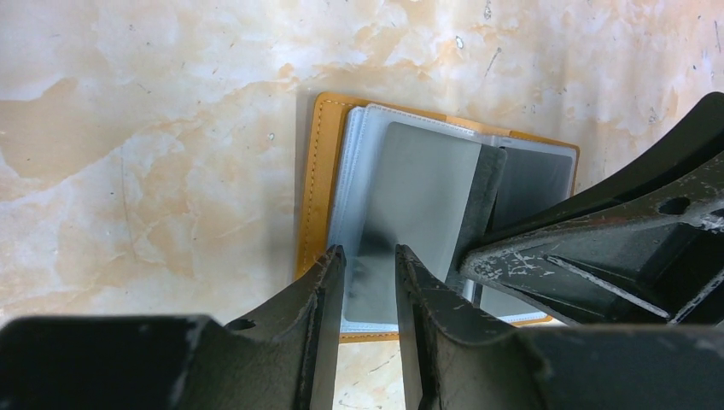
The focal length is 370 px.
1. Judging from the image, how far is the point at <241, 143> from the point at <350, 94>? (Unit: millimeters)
50 millimeters
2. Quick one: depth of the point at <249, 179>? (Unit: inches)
5.5 inches
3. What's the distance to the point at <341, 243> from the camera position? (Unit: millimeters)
155 millimeters
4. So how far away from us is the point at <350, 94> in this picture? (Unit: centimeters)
15.5 centimeters
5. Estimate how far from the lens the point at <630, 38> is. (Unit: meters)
0.233 meters
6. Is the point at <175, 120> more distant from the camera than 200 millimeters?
Nope
